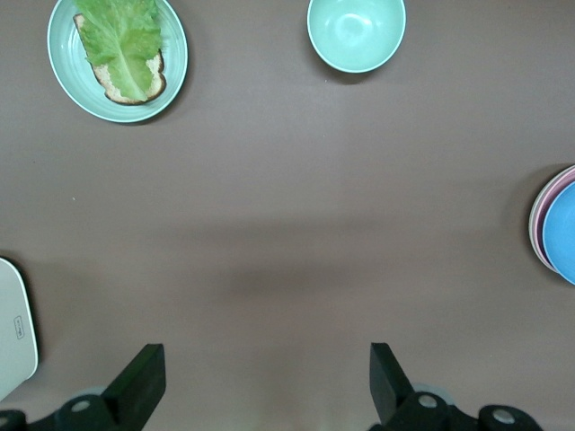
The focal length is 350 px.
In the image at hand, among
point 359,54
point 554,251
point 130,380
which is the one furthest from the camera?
point 554,251

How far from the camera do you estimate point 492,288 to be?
60.4 centimetres

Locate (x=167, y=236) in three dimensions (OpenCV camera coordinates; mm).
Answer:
(-204, 29, 578)

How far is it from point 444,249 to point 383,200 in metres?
0.137

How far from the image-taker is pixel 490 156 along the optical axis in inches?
22.06

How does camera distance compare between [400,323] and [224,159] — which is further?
[400,323]

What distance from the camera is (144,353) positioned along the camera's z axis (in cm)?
13.9

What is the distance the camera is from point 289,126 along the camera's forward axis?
0.547m

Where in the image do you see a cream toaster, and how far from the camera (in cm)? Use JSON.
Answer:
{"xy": [13, 333], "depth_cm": 54.9}

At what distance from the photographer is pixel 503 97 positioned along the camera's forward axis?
0.543 m

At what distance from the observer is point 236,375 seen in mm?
630

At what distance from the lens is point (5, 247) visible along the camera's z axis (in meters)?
0.578

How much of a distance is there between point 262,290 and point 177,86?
35.1 centimetres

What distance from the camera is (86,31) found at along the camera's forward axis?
1.619ft

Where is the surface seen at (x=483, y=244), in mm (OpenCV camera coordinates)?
(329, 43, 589)

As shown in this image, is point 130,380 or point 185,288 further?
point 185,288

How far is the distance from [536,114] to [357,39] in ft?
1.023

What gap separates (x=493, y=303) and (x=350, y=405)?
12.50 inches
